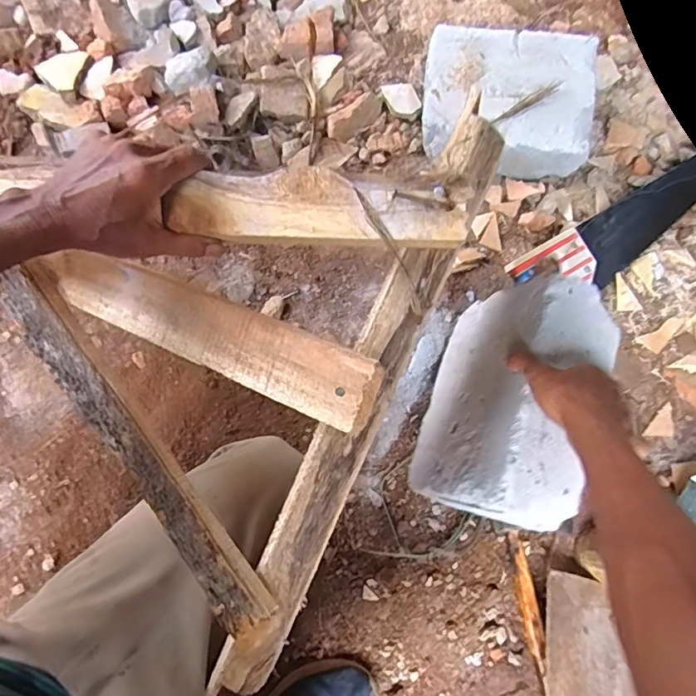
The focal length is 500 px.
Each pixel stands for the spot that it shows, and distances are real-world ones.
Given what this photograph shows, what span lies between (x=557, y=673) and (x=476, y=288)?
505 mm

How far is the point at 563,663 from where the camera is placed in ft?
1.947

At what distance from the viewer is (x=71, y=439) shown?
27.70 inches

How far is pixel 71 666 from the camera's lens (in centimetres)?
40.6

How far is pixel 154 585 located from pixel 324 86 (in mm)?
794

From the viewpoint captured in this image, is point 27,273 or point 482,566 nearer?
point 27,273

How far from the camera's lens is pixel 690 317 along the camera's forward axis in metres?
0.754

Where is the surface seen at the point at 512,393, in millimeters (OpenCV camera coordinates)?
(164, 45, 499)

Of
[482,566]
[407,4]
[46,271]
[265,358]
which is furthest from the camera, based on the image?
[407,4]

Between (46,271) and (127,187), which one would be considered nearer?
(127,187)

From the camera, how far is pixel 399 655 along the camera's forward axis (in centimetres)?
67.5

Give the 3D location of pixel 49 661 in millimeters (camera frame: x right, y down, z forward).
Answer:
(-243, 255, 407)

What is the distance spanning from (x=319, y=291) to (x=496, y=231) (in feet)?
0.975

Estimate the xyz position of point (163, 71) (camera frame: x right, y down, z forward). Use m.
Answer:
(-0.322, -0.481, 0.873)

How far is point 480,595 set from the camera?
0.677 metres

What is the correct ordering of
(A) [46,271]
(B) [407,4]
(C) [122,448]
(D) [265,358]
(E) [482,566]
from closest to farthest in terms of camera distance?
1. (D) [265,358]
2. (C) [122,448]
3. (A) [46,271]
4. (E) [482,566]
5. (B) [407,4]

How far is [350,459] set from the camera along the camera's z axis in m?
0.429

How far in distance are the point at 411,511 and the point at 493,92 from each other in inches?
24.51

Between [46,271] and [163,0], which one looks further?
[163,0]

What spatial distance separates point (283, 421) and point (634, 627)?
1.665 ft

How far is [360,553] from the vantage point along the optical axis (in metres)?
0.671

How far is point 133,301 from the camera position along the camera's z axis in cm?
45.9

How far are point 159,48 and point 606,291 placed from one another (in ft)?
2.892
